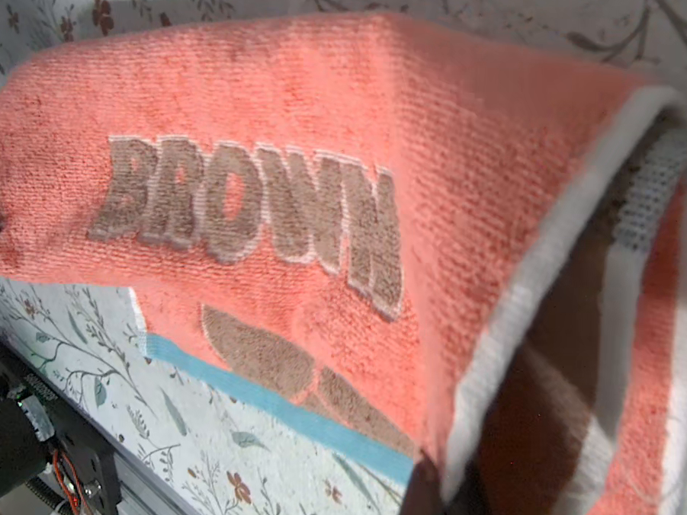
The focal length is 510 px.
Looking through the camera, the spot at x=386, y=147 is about 0.130 m away.
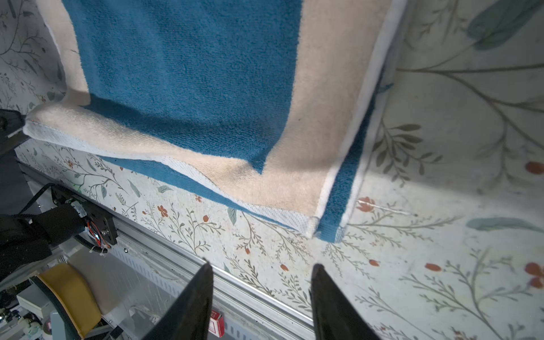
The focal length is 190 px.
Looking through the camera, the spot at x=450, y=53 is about 0.096 m away.
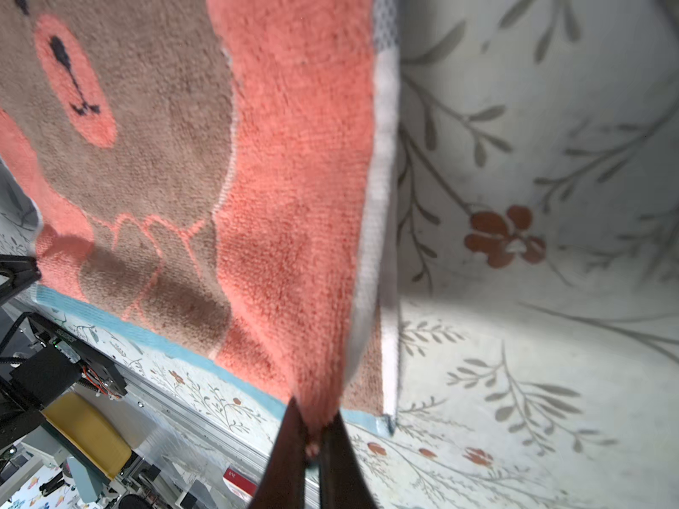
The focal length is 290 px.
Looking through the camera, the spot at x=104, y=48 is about 0.080 m away.
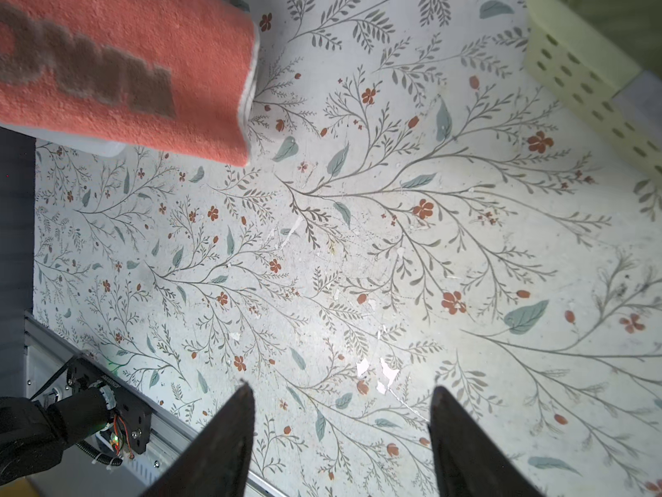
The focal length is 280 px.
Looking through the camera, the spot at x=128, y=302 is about 0.429 m away.
